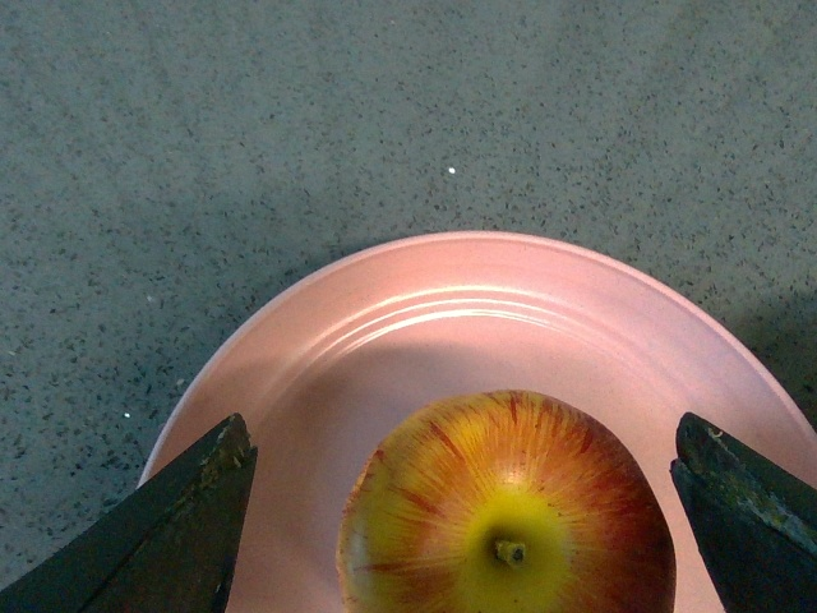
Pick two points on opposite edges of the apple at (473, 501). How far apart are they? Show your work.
True size ~ 6.4 cm
Edges: (347, 501), (656, 501)
Size in pixels = 656 - 347 = 309 px
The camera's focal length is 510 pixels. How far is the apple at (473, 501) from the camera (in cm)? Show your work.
Distance = focal length * true size / size in pixels = 510 * 6.4 / 309 = 10.6 cm
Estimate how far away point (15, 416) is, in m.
0.174
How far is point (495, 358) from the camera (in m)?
0.182
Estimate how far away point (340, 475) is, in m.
0.163
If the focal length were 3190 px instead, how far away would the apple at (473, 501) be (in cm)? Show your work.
Distance = focal length * true size / size in pixels = 3190 * 6.4 / 309 = 66.1 cm
